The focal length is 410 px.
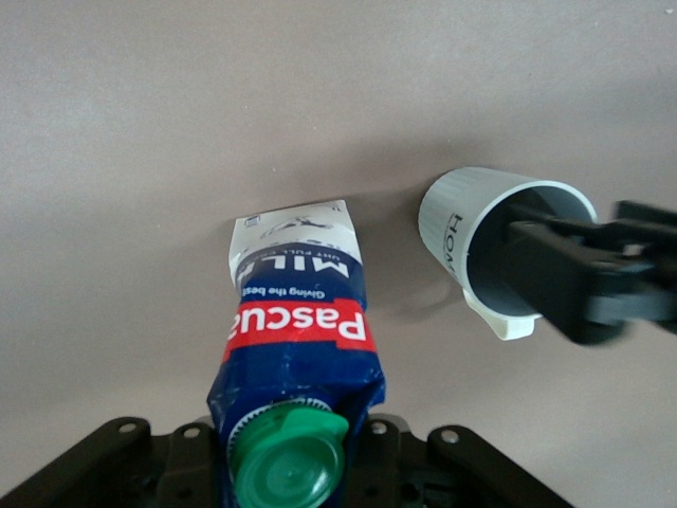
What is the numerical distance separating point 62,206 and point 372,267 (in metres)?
0.227

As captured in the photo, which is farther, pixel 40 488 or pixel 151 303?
pixel 151 303

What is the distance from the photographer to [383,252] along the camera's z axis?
0.322 metres

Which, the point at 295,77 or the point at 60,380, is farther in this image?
the point at 60,380

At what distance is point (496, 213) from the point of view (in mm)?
241

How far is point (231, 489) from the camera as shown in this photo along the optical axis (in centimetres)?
8.7

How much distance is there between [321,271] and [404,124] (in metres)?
0.178

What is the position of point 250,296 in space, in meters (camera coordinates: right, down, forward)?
(-0.032, 0.013, 0.142)

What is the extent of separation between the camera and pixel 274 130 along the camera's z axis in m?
0.284

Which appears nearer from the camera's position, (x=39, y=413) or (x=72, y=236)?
(x=72, y=236)

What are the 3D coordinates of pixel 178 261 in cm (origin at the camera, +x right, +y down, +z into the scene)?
(-12.2, 0.3, 30.6)

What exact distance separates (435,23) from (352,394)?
0.261m

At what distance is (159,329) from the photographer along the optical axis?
32.1cm

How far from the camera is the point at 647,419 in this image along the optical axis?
0.411 metres

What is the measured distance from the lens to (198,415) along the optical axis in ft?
1.148

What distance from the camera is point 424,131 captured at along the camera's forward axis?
0.972 ft

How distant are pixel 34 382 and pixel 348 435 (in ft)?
1.077

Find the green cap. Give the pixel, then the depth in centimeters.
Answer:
[291, 456], 10.3 centimeters
